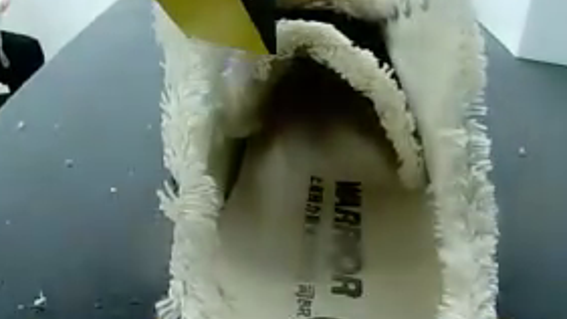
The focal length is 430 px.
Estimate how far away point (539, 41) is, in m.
0.312
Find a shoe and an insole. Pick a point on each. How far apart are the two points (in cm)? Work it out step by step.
Shoe: pixel (327, 313), depth ≈ 10.3 cm
Insole: pixel (327, 269), depth ≈ 11.3 cm
Gap across the image ≈ 0.9 cm
Depth gap = 11.3 − 10.3 = 1.0 cm
Distance = √(gap across the image² + depth gap²) = √(0.9² + 1.0²) = 1.3 cm
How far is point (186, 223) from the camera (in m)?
0.091
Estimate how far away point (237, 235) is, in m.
0.117
